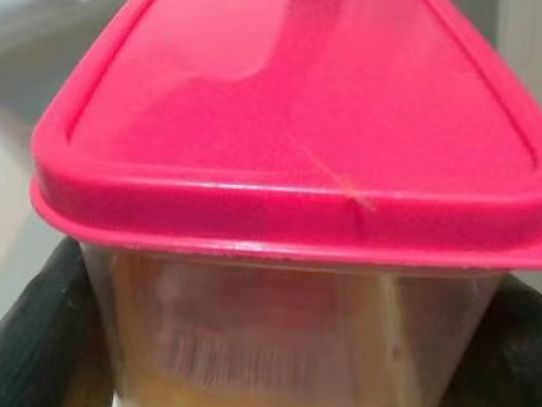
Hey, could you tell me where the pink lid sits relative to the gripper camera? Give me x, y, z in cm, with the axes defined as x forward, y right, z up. (7.4, 1.0, 1.3)
